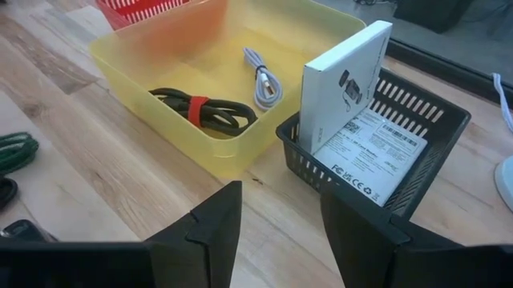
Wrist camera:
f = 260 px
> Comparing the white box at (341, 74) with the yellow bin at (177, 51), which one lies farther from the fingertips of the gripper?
The yellow bin.
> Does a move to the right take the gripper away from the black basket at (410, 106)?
No.
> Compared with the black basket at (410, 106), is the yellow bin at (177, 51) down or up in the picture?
Up.
